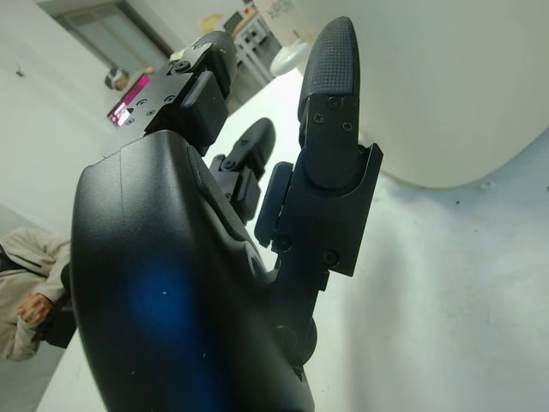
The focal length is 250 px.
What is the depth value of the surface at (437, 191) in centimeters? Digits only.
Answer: 15.0
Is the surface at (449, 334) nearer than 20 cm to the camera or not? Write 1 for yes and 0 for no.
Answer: 1
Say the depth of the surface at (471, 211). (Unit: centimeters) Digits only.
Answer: 13.1
